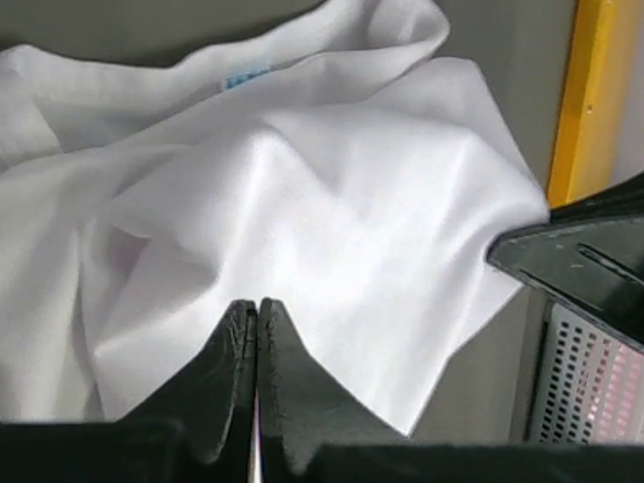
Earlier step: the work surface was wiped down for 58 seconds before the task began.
Operator: Could you estimate how far the spot at (423, 277) is from the camera?
Robot: 25.2 centimetres.
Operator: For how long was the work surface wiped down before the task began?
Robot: It was wiped down for 58 seconds.
Operator: Which has more distance from the camera: the spot at (464, 198) or the spot at (228, 71)?
Robot: The spot at (464, 198).
Operator: How far off is the spot at (643, 189) from the white cloth near (285, 233)?
Robot: 17.1 centimetres.
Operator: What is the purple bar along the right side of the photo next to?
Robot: The bar on the right side is yellow-orange rather than purple, and it is next to the grey surface.
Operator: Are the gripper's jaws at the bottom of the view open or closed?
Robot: The jaws at the bottom look closed, with their tips together.
Operator: Quick one: depth of the white cloth near (285, 233)?
Robot: 18.8 centimetres.
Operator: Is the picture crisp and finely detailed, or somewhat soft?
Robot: The picture is somewhat soft, with limited fine detail.
